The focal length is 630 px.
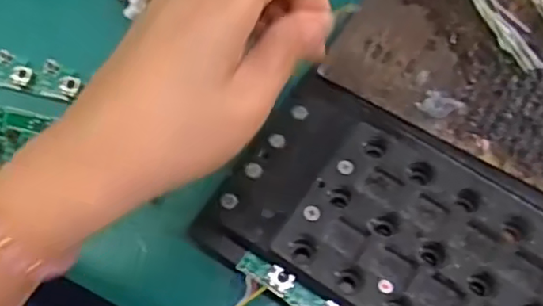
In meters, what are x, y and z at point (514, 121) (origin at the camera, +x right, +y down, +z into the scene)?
(0.119, -0.015, 0.312)

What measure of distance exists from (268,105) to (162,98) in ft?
0.152

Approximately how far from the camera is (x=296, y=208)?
0.948 feet

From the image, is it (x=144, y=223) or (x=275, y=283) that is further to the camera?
(x=144, y=223)

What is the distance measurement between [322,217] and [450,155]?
7.5 centimetres

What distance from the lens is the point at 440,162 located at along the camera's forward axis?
0.303 meters

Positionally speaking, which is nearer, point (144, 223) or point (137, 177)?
point (137, 177)

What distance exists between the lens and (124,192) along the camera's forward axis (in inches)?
9.25

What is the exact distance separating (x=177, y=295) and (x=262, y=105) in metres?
0.126

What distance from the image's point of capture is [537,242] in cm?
27.7

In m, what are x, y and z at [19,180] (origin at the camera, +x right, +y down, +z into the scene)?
(-0.092, 0.011, 0.234)

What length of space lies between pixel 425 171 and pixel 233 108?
0.339 feet

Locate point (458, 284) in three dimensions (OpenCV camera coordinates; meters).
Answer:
(0.083, 0.058, 0.271)

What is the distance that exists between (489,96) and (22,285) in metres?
0.231

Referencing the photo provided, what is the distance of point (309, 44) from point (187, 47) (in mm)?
58

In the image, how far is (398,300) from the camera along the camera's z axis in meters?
0.273

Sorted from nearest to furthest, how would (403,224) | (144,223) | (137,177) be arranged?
(137,177) → (403,224) → (144,223)

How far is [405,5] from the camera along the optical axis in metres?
0.339

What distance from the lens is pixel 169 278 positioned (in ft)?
1.081

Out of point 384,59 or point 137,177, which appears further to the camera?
point 384,59

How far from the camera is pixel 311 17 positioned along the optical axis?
0.887 ft

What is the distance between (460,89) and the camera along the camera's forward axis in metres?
0.320

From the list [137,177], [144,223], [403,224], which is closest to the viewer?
[137,177]
